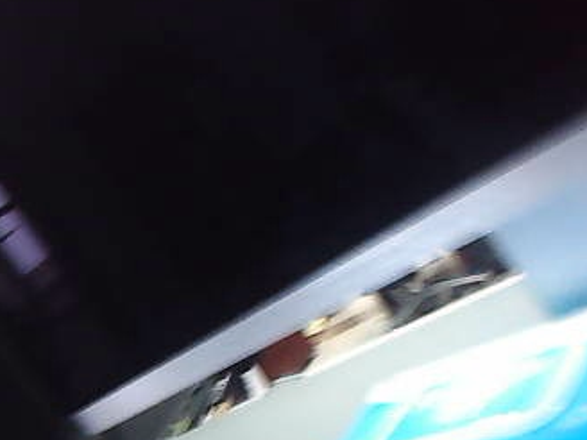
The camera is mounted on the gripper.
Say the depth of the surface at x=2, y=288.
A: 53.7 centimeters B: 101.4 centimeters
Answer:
A
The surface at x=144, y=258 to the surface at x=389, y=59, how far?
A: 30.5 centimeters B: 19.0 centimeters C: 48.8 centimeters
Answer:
B
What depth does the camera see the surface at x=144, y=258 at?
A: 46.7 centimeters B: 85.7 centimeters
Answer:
A
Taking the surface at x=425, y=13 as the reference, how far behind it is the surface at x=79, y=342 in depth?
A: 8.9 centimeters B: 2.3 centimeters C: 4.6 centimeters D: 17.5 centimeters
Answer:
D
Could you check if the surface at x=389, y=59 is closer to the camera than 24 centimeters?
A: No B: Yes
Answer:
A
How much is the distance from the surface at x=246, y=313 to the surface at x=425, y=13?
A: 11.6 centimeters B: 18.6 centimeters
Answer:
B
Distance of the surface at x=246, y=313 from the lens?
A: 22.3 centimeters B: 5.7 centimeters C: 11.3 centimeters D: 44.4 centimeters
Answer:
D
